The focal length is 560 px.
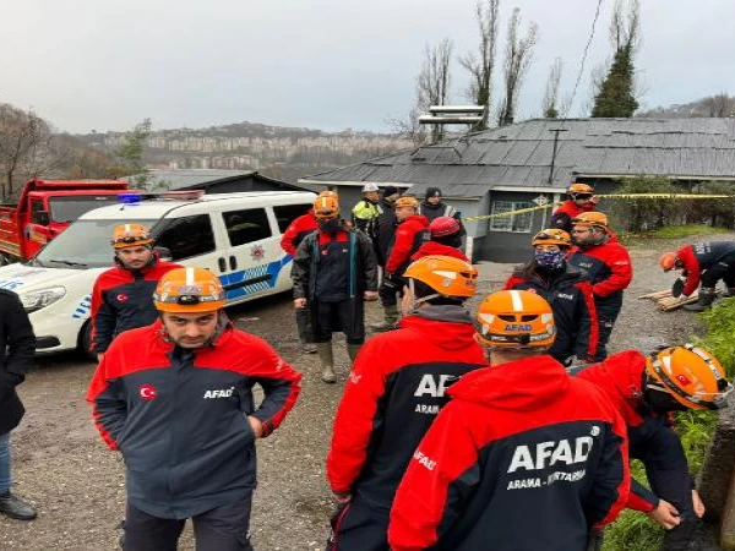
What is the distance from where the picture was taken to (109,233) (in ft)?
22.9

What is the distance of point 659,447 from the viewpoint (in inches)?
97.9

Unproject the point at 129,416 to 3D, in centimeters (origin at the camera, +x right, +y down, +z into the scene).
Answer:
(-100, 59, 235)

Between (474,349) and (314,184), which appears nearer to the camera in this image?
(474,349)

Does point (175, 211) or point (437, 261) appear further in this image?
point (175, 211)

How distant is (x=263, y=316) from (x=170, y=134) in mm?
58497

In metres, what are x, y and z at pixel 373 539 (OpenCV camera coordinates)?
(0.02, 1.11, 2.37)

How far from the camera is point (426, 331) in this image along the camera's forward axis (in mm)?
2248

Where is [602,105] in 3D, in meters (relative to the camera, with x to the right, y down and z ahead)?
(15.56, -11.27, 37.83)

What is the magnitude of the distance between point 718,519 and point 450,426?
2145 millimetres

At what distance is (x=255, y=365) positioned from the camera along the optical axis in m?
2.47

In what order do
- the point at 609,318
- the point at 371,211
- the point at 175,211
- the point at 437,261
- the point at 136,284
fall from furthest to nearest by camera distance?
the point at 371,211, the point at 175,211, the point at 609,318, the point at 136,284, the point at 437,261

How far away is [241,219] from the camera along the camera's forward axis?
800cm

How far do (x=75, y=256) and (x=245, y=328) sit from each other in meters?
2.36

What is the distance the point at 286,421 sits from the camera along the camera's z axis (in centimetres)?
505

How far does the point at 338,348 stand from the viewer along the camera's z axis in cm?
711

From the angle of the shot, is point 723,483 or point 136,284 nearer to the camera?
point 723,483

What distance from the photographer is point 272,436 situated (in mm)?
4776

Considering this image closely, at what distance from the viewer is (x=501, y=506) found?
1799mm

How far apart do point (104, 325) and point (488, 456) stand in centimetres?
318

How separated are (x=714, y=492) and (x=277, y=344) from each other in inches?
205

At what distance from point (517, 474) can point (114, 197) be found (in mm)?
10847

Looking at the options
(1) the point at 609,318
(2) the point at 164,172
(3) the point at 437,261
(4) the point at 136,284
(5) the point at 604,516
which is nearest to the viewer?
(5) the point at 604,516
